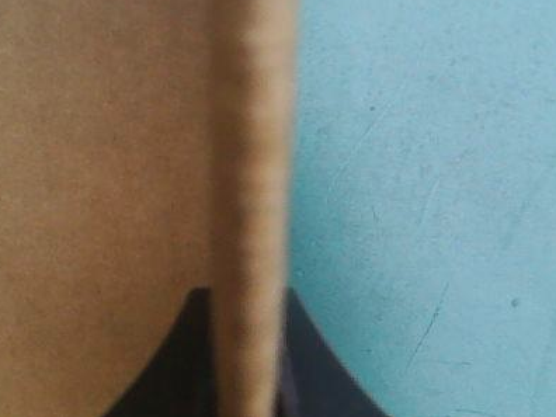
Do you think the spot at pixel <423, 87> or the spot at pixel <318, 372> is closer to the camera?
the spot at pixel <318, 372>

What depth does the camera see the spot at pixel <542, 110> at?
35.5 centimeters

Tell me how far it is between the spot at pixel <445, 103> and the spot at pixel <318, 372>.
28.7 centimeters

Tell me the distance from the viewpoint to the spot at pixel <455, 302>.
34.8 centimeters

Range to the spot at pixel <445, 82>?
36.0 centimeters

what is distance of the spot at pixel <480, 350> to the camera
34.5 centimeters

